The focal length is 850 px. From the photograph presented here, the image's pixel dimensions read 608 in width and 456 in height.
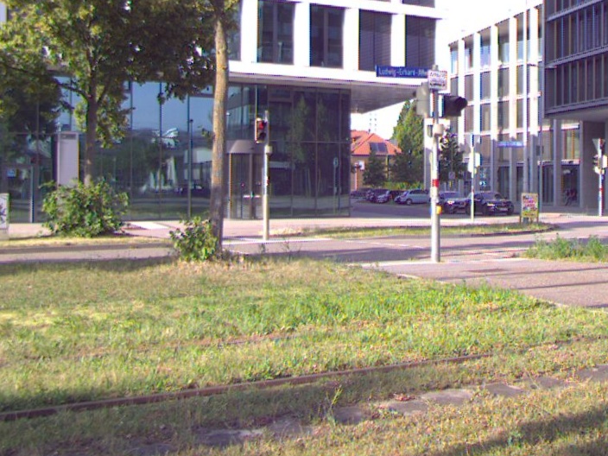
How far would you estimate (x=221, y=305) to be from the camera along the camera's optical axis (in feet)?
29.0

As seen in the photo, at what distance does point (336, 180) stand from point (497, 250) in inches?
1085

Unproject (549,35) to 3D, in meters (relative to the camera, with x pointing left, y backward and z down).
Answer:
(-18.91, -63.18, -14.14)

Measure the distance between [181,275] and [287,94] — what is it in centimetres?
3092

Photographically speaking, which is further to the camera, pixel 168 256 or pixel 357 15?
pixel 357 15

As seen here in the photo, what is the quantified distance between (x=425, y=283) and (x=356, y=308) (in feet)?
7.14

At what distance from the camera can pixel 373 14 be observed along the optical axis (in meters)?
41.6

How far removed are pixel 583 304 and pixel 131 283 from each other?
5.73m

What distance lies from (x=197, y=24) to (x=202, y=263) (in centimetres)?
1105

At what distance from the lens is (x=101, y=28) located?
2126cm

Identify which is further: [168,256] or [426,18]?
[426,18]

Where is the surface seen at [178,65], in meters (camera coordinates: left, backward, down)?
(3.56, -24.54, -4.49)

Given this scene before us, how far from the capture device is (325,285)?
10408 millimetres

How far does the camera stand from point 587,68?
2341 inches

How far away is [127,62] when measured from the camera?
987 inches

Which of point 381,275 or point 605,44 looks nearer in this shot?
point 381,275

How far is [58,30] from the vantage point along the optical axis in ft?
70.5

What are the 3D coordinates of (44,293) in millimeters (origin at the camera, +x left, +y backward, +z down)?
(3106, -10689, 744)

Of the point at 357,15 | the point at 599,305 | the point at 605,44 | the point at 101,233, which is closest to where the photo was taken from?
the point at 599,305

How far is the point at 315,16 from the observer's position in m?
40.2

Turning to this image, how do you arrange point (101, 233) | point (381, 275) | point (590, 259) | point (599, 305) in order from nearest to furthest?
point (599, 305), point (381, 275), point (590, 259), point (101, 233)

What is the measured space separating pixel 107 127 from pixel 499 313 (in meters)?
20.0

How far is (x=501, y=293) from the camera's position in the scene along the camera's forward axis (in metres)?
9.37
